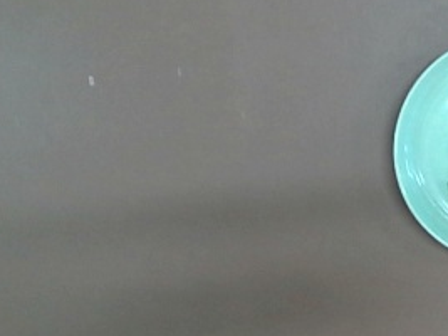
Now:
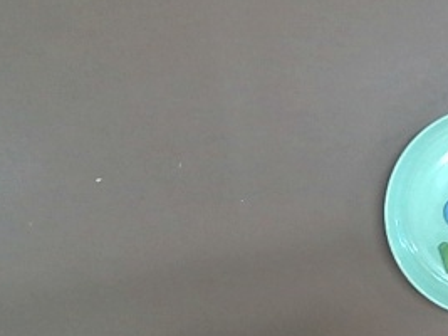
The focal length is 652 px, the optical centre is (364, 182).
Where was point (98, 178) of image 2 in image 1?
[91, 79]
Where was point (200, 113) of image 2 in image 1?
[204, 17]
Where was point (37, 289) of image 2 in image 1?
[21, 192]
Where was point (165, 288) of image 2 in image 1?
[155, 201]
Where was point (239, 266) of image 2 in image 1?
[235, 185]
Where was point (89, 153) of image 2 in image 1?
[83, 51]
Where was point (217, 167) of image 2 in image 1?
[219, 77]
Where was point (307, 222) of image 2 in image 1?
[311, 144]
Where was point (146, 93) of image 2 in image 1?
out of view
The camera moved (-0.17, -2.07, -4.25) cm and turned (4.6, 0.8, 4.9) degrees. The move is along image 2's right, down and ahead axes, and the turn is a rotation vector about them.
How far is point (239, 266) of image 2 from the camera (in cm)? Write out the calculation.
Match in image 1: (235, 185)
Lens distortion: small
Corrected for the turn = (235, 185) rotated by (-4.6, -0.8, -4.9) degrees = (228, 249)
Shift in y = 249 - 266 = -17 px
Pixels from centre = 249 - 182 = 67 px
Depth = (focal length * move down - pixels from centre * move ahead) / shift = (652 * (-2.07) - 67 * (-4.25)) / (-17) = (-1349.64 - (-284.75)) / (-17) = -1064.89 / (-17) = 62.6 cm
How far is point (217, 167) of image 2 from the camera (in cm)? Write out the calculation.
Match in image 1: (219, 77)
Lens distortion: small
Corrected for the turn = (219, 77) rotated by (-4.6, -0.8, -4.9) degrees = (205, 143)
Shift in y = 143 - 167 = -24 px
Pixels from centre = 143 - 182 = -39 px
Depth = (focal length * move down - pixels from centre * move ahead) / shift = (652 * (-2.07) - (-39) * (-4.25)) / (-24) = (-1349.64 - 165.75) / (-24) = -1515.39 / (-24) = 63.1 cm
